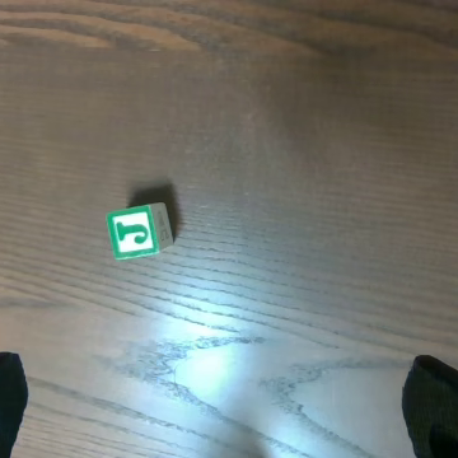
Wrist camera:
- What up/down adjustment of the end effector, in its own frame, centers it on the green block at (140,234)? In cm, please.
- Down 3.9 centimetres.
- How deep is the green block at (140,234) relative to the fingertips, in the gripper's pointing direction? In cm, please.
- 15.0 centimetres.
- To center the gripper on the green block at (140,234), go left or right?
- Left.
